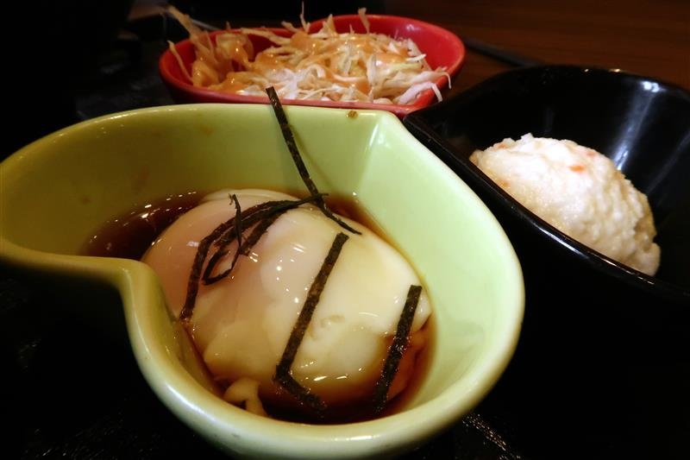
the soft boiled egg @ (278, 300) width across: 0.054 m
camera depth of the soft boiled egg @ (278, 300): 0.132 m
